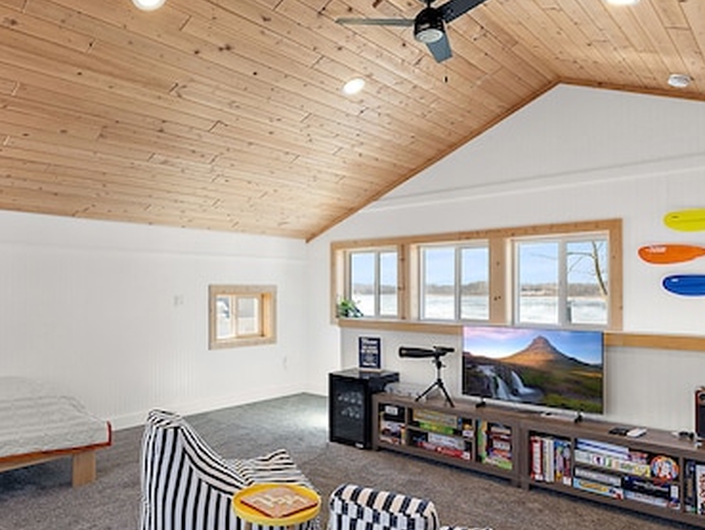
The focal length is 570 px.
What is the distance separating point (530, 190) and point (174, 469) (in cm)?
403

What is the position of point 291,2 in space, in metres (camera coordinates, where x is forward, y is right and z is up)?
(3.41, -0.38, 1.57)

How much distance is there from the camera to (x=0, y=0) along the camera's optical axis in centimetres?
270

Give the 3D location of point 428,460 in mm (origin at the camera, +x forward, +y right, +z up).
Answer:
(4892, 608, -1630)

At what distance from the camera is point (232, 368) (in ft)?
22.1

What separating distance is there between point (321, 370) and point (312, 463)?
2.80m

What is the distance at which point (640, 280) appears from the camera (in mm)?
4865

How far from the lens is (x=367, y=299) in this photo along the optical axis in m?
7.08

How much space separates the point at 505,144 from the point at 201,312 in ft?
12.0

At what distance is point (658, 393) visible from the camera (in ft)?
14.7

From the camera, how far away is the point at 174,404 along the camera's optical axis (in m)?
6.07

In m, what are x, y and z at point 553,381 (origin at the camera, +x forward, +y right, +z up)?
(4.57, 1.48, -0.88)

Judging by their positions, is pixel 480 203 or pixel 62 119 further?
pixel 480 203

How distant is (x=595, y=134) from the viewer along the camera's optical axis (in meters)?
5.15

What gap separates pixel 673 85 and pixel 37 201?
5065mm

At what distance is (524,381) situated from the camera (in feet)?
15.3

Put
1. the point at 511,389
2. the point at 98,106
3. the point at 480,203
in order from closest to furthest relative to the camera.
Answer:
the point at 98,106 < the point at 511,389 < the point at 480,203

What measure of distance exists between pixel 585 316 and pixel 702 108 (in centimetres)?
182

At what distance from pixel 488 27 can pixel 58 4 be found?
9.04ft

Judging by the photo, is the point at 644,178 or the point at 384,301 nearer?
the point at 644,178

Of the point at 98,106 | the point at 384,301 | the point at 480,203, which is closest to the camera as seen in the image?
the point at 98,106

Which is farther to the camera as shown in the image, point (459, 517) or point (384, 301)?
point (384, 301)

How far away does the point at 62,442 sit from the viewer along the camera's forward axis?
3789mm
